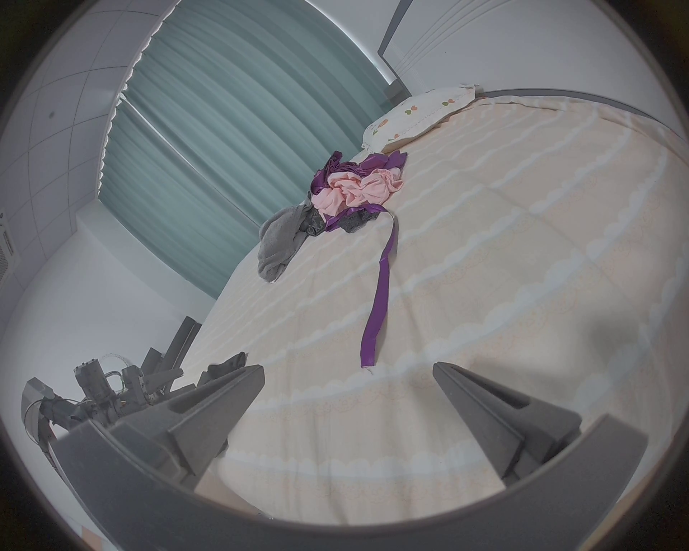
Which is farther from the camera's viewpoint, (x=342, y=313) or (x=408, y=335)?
(x=342, y=313)

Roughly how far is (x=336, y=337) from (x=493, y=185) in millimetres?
270

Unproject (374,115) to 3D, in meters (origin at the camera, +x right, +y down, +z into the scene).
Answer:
(0.233, -1.233, 1.147)

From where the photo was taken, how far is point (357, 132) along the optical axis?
1.233 m

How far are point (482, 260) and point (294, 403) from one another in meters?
0.245

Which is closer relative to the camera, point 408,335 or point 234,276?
point 408,335

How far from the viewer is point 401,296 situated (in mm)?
184

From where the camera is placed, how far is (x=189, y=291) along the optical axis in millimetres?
2229

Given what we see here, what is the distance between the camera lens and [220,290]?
242.5 centimetres

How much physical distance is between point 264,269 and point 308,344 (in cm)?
31.9

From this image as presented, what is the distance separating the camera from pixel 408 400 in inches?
4.58

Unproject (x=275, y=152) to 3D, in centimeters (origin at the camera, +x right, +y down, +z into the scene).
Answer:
(-57.0, -101.5, 130.9)

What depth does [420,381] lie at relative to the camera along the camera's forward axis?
120 mm

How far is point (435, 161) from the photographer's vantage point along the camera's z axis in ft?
1.026

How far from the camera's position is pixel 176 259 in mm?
2029

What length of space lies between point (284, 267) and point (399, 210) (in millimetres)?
362

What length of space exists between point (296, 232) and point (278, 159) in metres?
1.225

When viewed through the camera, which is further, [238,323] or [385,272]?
[238,323]

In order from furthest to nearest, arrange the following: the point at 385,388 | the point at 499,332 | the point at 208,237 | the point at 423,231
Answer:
1. the point at 208,237
2. the point at 423,231
3. the point at 385,388
4. the point at 499,332

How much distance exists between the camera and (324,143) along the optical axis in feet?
4.208

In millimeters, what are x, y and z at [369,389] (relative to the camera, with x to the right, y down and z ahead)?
(21, 96, 143)

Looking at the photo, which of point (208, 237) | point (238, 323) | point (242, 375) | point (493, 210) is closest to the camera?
point (242, 375)

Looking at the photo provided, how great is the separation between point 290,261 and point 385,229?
32.9cm
